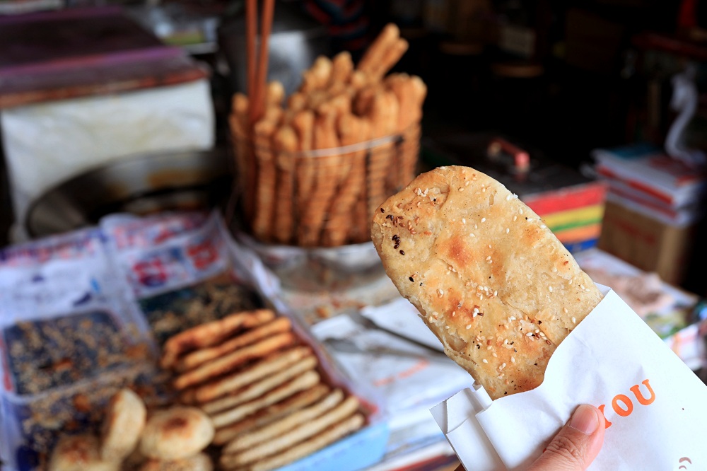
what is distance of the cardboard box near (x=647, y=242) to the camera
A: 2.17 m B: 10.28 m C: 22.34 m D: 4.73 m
A
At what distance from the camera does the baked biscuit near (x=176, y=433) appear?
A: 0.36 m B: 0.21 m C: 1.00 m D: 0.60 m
C
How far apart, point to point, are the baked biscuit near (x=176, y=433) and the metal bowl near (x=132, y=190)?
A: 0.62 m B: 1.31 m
A
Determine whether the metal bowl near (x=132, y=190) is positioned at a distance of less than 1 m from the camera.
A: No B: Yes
A
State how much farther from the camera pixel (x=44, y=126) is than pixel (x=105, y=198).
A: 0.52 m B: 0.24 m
B
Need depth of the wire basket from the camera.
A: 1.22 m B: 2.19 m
A
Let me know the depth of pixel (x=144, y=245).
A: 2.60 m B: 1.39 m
B
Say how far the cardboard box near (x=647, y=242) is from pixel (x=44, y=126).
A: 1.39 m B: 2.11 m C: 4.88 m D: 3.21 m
A
